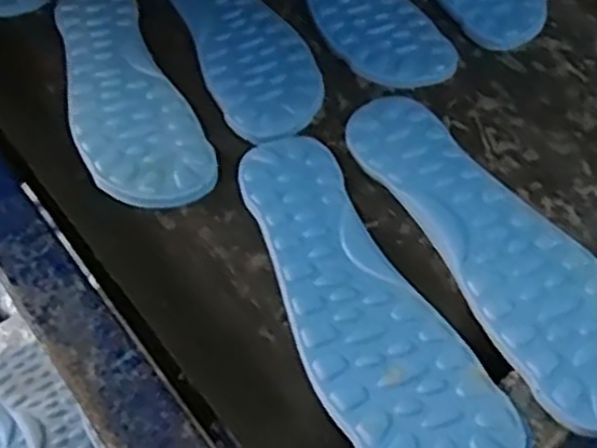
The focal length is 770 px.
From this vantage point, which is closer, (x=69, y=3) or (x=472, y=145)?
(x=472, y=145)

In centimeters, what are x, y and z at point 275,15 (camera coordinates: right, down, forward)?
(-1.8, -17.4, 64.1)

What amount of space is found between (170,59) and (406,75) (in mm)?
185

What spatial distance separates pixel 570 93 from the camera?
569 mm

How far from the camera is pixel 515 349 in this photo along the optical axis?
42.0 cm

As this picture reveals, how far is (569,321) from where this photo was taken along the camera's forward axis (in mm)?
426

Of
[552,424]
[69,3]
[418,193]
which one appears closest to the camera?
[552,424]

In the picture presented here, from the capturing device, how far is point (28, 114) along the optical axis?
587 mm

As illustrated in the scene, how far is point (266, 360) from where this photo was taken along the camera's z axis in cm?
44.6

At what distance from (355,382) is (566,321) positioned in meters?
0.12

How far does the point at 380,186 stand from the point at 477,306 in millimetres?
114

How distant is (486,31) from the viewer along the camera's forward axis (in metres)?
0.61

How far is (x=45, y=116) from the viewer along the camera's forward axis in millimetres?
580

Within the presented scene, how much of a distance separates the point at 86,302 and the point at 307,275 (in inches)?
5.17

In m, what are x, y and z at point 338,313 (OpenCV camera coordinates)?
(0.024, 0.051, 0.447)

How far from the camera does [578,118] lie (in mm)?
552

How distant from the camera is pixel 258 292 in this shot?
1.555ft

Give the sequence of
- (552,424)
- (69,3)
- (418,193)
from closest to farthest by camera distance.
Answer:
(552,424), (418,193), (69,3)

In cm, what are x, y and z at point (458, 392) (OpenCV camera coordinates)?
(8.4, 8.8, 40.6)

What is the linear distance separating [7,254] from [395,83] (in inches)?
11.80

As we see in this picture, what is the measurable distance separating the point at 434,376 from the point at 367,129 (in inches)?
7.50
